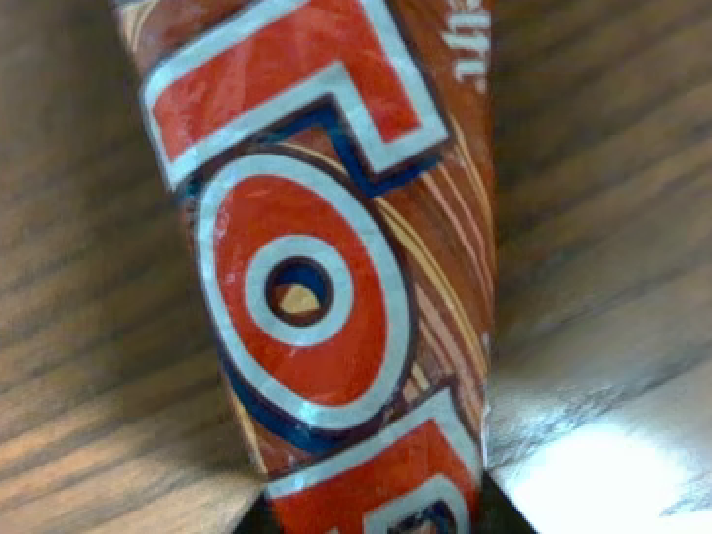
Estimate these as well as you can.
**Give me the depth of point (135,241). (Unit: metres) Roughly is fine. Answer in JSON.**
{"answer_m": 0.10}

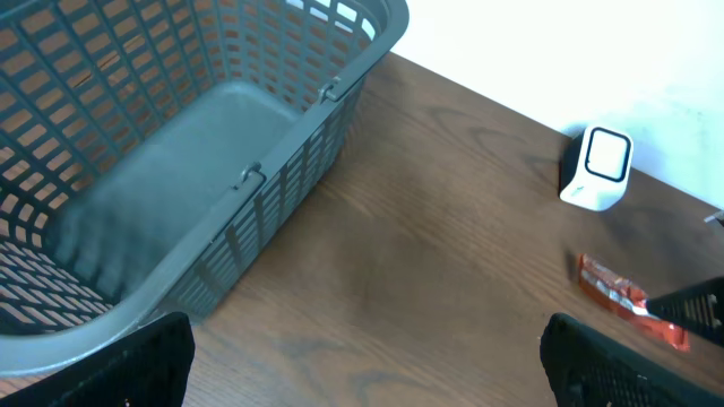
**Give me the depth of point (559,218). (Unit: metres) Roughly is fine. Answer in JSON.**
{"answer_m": 0.62}

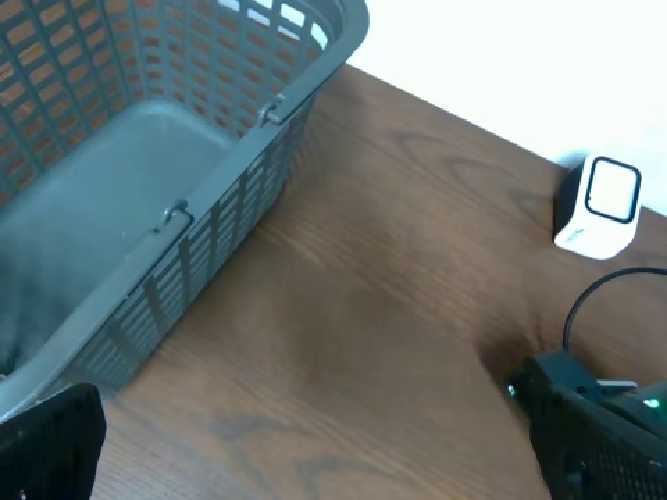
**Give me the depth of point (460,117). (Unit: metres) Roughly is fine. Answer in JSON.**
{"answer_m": 0.73}

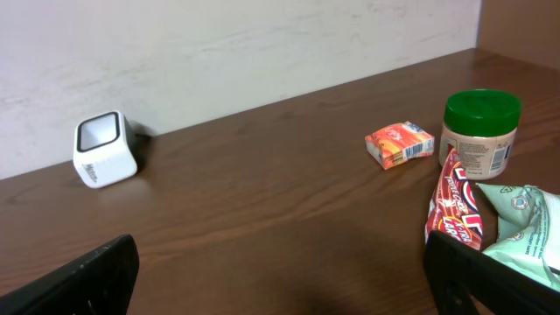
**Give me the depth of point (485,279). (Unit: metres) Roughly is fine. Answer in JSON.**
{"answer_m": 0.07}

